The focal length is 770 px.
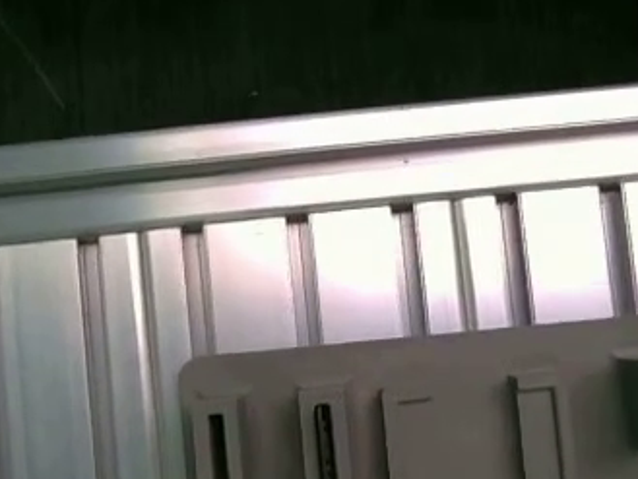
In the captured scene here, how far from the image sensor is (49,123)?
3.759 ft

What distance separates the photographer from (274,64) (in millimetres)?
1151

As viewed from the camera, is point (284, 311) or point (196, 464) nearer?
point (196, 464)

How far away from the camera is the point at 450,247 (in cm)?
28.9

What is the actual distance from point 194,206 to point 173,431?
3.31 inches

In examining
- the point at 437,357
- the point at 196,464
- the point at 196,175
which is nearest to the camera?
the point at 196,464

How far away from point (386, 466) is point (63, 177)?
0.527 ft

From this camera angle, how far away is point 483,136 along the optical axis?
29.4 centimetres

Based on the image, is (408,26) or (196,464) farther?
(408,26)

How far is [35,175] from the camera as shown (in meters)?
0.292

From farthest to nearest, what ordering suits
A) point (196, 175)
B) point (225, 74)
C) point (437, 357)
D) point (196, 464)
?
point (225, 74), point (196, 175), point (437, 357), point (196, 464)

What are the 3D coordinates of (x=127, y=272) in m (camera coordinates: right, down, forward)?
(-0.072, 0.013, 0.289)

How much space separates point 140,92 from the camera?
1149 millimetres

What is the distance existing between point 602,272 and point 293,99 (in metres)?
0.895

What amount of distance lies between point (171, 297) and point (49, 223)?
0.177 ft

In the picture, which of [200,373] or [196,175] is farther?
[196,175]

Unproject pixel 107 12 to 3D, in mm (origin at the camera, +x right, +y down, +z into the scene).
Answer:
(-312, -334, 1166)

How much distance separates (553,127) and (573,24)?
948 mm

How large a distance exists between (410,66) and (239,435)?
37.85 inches

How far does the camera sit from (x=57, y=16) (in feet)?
3.827

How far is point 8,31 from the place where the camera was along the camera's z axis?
1.164 meters

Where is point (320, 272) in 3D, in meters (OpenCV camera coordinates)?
(0.001, 0.013, 0.288)

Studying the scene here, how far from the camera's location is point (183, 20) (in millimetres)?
1164
